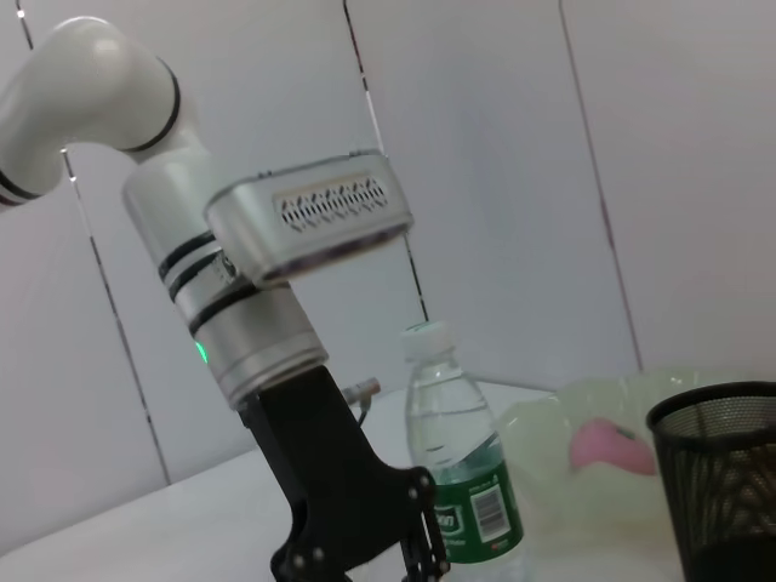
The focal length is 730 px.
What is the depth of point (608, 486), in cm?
49.0
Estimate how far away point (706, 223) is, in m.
0.62
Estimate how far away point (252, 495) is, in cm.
80.5
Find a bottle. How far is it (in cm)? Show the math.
Position in the image: (454, 439)
Edges: (423, 465), (501, 445)
Span in pixels = √((501 - 423)² + (465 - 445)²) = 81 px
True span ≈ 5.2 cm
Distance = focal length · true span / span in pixels = 730 · 5.2 / 81 = 46.9 cm
